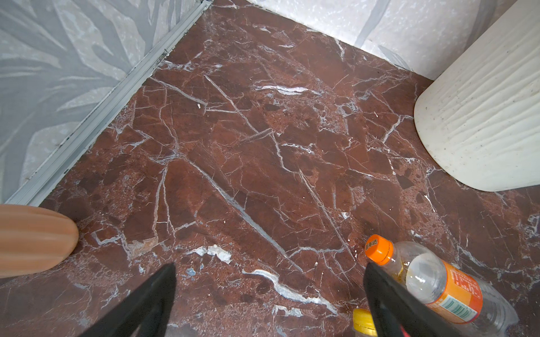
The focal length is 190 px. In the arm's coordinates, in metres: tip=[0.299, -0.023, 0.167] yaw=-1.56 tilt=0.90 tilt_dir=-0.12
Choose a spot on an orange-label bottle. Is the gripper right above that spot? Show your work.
Orange-label bottle: at (458, 304)
Going straight down, the gripper lands at: (246, 266)
Gap right in the image: about 0.228 m
Gap up in the image: about -0.037 m
Image right, in the arm's axes = (cos(yaw), sin(yaw)) = (cos(-1.56), sin(-1.56)) = (0.011, -1.000)
Image up, in the arm's axes = (-sin(yaw), cos(yaw)) = (1.000, 0.011)
Move = gap right * image right + gap up * image up = 0.228 * (0.011, -1.000) + (-0.037) * (1.000, 0.011) = (-0.034, -0.228) m
New position = tip + move = (0.299, -0.023) + (-0.034, -0.228) = (0.265, -0.251) m
Length of the move = sqrt((-0.034)^2 + (-0.228)^2) = 0.231 m
Lined up (within 0.02 m)? 0.231 >= 0.02, so no
